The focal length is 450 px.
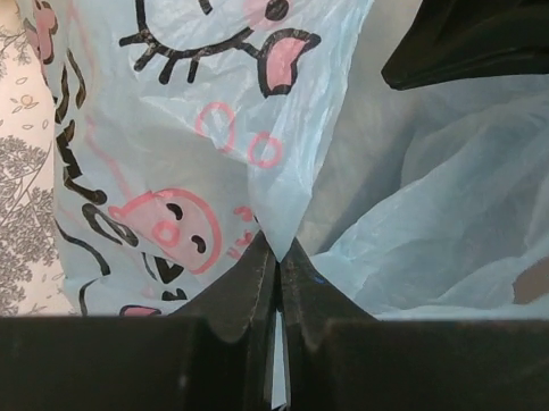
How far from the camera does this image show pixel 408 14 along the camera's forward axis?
35.3 centimetres

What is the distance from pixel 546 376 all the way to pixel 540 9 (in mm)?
141

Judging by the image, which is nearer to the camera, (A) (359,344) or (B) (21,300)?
(A) (359,344)

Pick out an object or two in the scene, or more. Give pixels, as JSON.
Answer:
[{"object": "printed bag", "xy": [189, 82]}]

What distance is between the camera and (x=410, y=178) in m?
0.357

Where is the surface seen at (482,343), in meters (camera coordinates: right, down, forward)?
(0.015, 0.010, 0.032)

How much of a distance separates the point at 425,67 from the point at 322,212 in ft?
0.566

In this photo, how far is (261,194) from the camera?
0.120 meters

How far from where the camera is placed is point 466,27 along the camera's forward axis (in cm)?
17.8

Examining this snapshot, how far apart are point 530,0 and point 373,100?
0.207 m

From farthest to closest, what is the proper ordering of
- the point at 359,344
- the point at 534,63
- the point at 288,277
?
the point at 534,63, the point at 288,277, the point at 359,344

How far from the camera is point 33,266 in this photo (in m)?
0.328

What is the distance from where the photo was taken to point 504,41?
0.529ft

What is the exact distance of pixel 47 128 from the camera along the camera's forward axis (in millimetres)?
323

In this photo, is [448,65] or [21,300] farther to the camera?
[21,300]

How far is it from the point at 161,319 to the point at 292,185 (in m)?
0.087

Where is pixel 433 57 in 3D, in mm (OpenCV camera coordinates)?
(70, -65, 192)

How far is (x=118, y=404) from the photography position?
0.030 m
